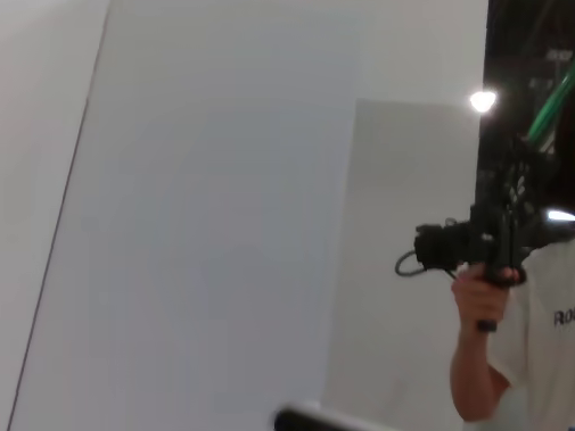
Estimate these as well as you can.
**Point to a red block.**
not visible

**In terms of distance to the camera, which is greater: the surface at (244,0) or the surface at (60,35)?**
surface at (244,0)

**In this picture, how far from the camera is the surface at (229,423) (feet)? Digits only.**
2.8

